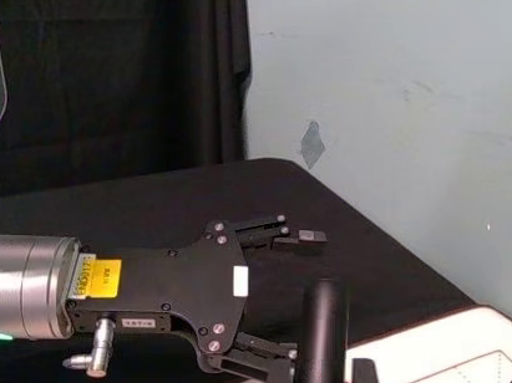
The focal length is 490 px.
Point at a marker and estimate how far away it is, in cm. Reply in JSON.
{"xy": [323, 333], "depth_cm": 16.4}
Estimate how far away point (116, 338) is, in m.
0.412
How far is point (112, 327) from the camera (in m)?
0.260
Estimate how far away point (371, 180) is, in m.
0.601
